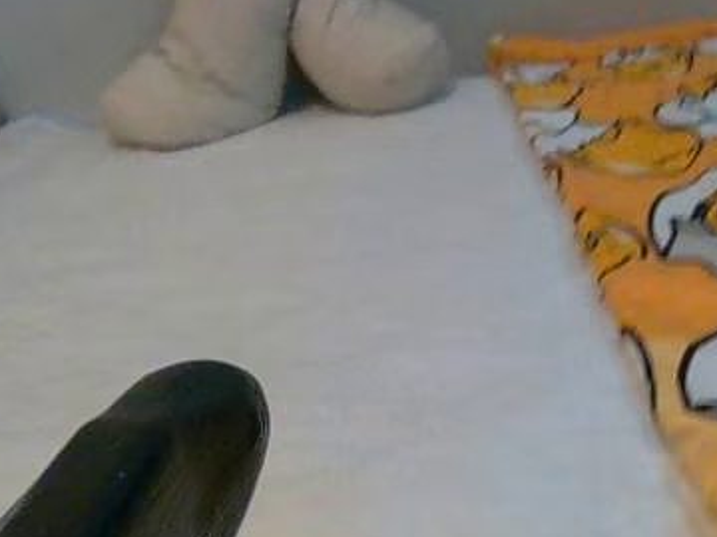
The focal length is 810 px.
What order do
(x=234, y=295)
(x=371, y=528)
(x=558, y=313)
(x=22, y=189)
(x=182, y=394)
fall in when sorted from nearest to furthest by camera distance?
(x=182, y=394) < (x=371, y=528) < (x=558, y=313) < (x=234, y=295) < (x=22, y=189)

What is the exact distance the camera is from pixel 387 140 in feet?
3.119

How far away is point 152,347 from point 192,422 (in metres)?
0.551

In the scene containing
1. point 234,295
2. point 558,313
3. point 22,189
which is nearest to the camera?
point 558,313

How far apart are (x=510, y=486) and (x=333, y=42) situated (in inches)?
29.39

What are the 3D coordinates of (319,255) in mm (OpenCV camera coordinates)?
(-32, -10, 711)

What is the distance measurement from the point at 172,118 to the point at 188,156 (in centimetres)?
5.9

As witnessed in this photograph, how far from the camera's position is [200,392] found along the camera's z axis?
0.093 m

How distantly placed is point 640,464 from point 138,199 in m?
0.648

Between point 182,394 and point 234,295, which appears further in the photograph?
point 234,295

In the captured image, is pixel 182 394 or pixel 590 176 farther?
pixel 590 176

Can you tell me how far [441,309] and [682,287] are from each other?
171 mm

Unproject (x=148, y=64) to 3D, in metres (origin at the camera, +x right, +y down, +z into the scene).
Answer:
(-0.260, -0.254, 1.073)

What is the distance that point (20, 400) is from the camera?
0.573m

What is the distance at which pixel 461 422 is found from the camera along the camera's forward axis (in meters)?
0.469

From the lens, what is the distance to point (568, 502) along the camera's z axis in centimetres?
39.4

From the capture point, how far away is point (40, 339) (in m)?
0.653

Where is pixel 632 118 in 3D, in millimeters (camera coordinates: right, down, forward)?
(299, -164, 868)

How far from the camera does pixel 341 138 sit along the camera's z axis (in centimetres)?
98.6

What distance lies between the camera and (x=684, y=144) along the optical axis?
77.9 centimetres

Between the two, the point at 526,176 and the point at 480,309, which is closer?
the point at 480,309

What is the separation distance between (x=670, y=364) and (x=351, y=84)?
675 mm

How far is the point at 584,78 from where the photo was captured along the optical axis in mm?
1025
